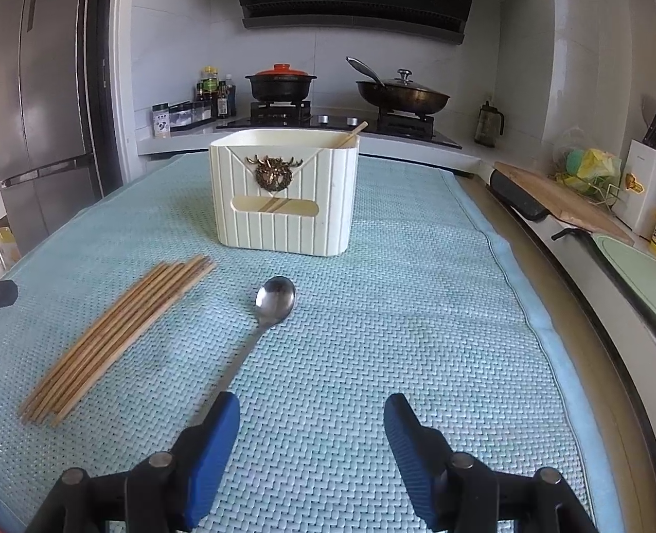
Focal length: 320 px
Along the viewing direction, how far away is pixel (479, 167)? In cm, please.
75.9 centimeters.

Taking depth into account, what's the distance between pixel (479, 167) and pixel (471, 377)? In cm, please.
70.9 centimeters.

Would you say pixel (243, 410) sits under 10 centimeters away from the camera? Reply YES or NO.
NO.

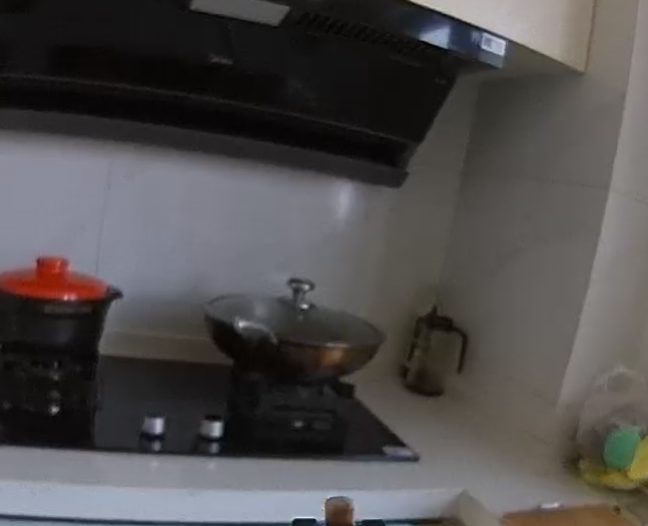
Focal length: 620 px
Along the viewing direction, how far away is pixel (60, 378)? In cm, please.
90.1 centimeters.

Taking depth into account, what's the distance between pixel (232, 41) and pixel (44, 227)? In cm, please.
51.4 centimeters.

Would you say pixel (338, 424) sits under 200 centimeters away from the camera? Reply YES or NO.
YES.

